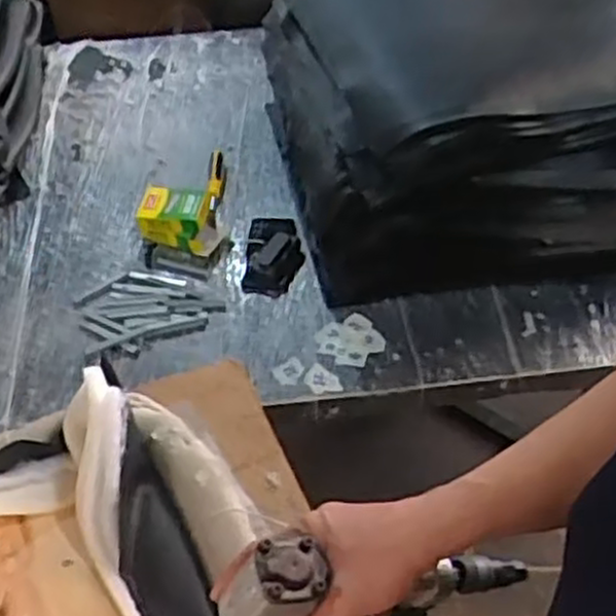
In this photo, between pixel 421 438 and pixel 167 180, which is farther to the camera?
pixel 421 438

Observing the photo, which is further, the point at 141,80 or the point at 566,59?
the point at 141,80

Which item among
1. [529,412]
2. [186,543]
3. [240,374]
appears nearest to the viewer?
[186,543]

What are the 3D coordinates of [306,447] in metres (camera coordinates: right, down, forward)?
(-0.002, 0.317, 1.829)

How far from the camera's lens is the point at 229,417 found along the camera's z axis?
33.34 inches

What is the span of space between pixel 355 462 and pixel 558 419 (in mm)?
1348

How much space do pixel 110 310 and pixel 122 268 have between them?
0.314 ft

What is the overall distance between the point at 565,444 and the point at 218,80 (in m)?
1.372

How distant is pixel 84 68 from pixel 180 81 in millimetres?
218

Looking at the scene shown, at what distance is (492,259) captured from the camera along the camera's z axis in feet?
3.978

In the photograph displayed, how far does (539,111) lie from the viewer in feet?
3.612

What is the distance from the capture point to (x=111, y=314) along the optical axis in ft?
4.339

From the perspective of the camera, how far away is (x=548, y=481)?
52.9cm

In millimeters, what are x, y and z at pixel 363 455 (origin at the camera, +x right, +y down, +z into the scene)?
(129, 341, 1863)

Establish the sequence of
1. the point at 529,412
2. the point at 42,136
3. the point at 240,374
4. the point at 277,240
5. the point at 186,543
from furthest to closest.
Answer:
the point at 529,412 > the point at 42,136 > the point at 277,240 > the point at 240,374 > the point at 186,543

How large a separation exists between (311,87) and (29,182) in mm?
600

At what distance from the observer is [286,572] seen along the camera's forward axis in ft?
1.718

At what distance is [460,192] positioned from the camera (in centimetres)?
111.1

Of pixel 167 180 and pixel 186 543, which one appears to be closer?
pixel 186 543

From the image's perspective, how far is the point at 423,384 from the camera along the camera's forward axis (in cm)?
120.8

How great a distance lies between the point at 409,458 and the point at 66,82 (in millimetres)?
1121

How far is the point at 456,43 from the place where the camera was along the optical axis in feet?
3.659

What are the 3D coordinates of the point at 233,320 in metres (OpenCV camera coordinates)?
(-0.119, 0.020, 1.309)
